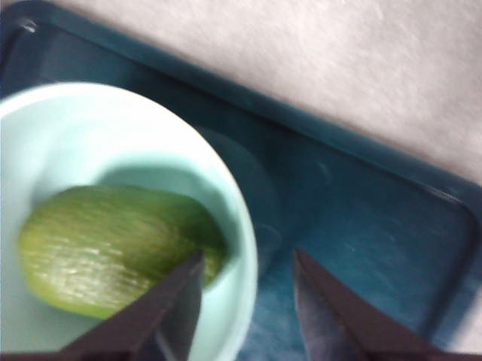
> Looking through the wrist camera, on which side of the gripper would you find the avocado: left or right?
Left.
> In the picture, is moving to the avocado from the centre a move away from or towards the right edge?
Away from.
> Would the NumPy slice img[:, img.shape[1] // 2:] include the part of the tray @ 361,218?
Yes.
